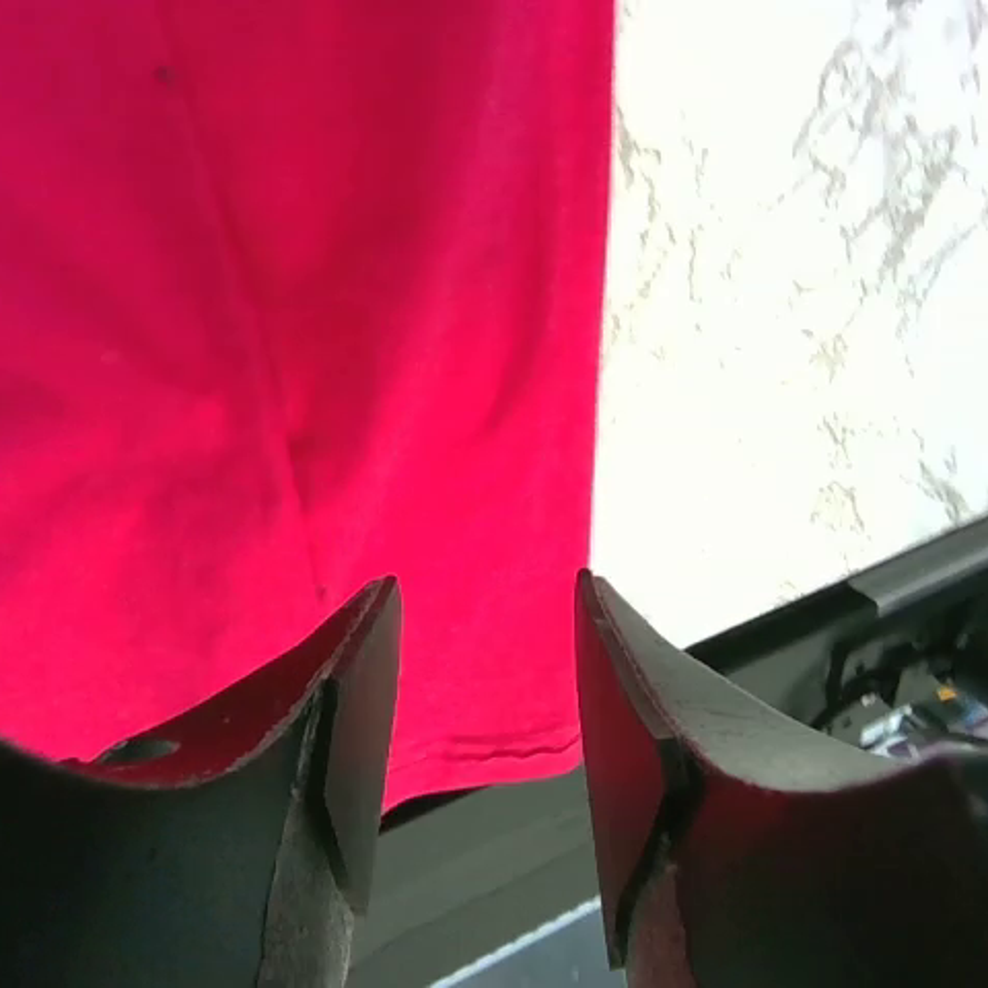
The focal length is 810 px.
how far left-right is the red cloth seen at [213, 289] relative to the hand
Report lengths in mm. No need to be exact. Just the number. Positive means right.
-60
Is the gripper going to be short of the red cloth even after moving 40 mm in the direction it points?
yes
